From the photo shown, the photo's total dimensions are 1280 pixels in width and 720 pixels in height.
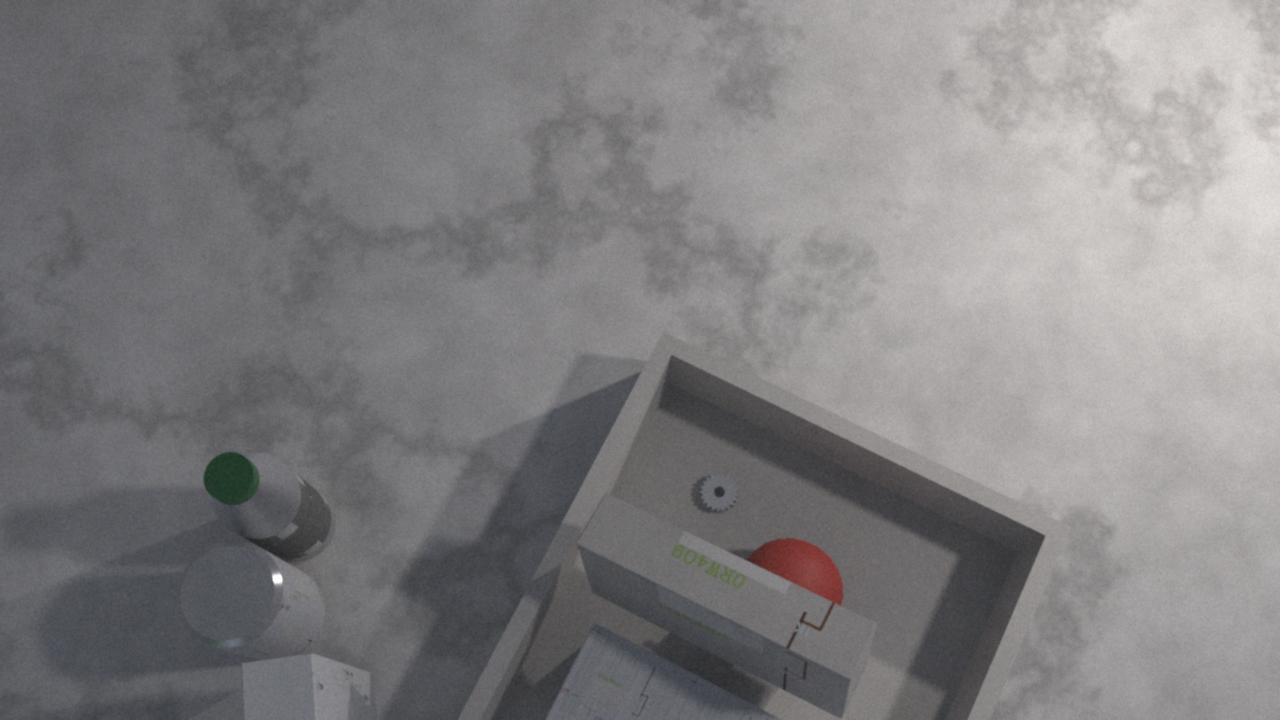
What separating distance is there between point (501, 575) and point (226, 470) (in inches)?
8.97

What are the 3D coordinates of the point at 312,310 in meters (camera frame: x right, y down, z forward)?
(-0.246, -0.037, 1.015)

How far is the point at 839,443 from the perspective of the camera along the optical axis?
36.35 inches

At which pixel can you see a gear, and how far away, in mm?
(714, 500), 959 mm

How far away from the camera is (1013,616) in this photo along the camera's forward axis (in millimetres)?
872

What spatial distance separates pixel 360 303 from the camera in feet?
3.335

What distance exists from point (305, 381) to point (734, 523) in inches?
13.09

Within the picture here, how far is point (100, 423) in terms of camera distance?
0.991 meters

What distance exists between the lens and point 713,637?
0.836 meters

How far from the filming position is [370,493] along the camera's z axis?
3.197 feet

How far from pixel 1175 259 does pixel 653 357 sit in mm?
414

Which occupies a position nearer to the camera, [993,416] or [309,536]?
[309,536]

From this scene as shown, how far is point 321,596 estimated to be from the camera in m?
0.943

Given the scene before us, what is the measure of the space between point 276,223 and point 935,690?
595 mm

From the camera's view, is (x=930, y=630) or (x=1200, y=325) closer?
(x=930, y=630)

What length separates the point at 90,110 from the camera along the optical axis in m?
1.065

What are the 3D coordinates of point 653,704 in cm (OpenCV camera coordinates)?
(0.9, 21.8, 85.4)

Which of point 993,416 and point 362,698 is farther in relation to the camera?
point 993,416
